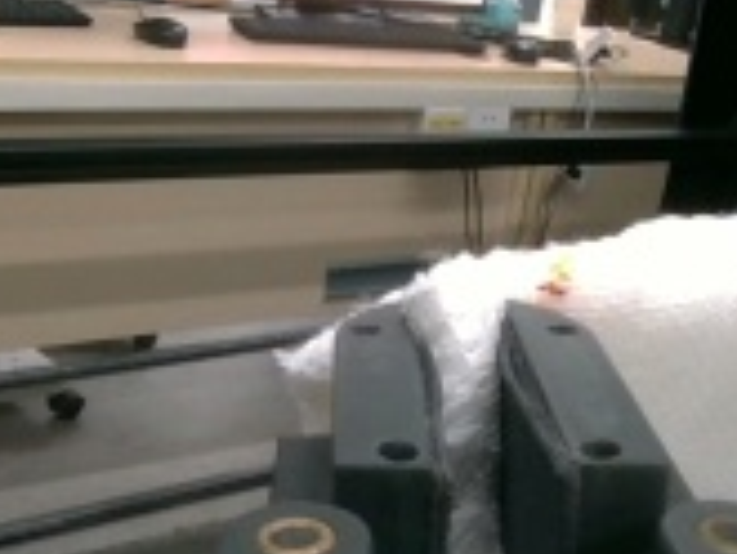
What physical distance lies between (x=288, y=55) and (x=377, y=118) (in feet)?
0.54

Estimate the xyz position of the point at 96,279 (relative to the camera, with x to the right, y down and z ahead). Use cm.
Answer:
(-39.4, 0.5, 139.6)

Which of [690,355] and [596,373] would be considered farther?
[690,355]

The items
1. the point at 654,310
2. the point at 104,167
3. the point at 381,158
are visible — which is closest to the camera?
the point at 654,310

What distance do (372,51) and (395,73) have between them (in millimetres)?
138

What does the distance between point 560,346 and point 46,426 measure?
1.79 m

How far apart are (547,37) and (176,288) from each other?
0.92 metres

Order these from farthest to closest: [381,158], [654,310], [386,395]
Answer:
[381,158] → [654,310] → [386,395]

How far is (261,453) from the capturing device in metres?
1.78

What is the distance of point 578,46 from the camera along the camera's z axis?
6.020 ft

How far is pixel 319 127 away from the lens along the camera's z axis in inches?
57.17

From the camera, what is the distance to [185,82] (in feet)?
4.26

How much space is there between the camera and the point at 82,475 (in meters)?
1.64

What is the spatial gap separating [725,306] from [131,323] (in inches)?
54.01

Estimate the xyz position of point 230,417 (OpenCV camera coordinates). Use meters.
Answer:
(-0.271, 0.277, 1.884)

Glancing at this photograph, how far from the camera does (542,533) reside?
80 millimetres

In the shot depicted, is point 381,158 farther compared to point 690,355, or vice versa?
point 381,158

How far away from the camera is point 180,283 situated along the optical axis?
1468 mm

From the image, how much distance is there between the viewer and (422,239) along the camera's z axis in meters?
1.67

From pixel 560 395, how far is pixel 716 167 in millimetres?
1501

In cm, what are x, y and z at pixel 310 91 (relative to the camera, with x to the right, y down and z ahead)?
(-8.4, -26.3, 140.4)

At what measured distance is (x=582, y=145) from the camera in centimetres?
131.0
